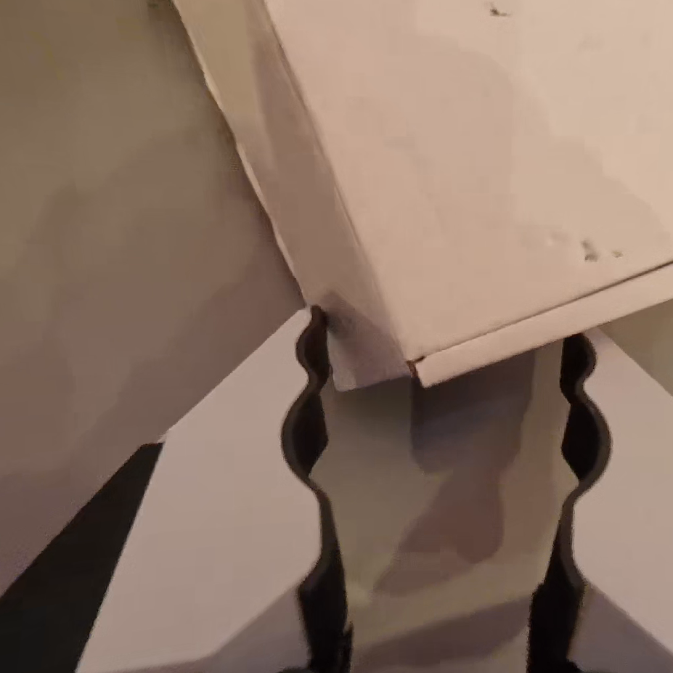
Input: Compute the norm of the vector from the surface at column 30, row 116 to the surface at column 33, row 389.
Output: Estimated: 8.1 cm.
Input: In three-dimensional space, how far apart are the surface at column 336, row 484 and the surface at column 494, row 369?
Output: It's about 5.9 cm.
Input: depth from camera for the surface at column 160, row 264
Output: Approximately 18.8 cm.
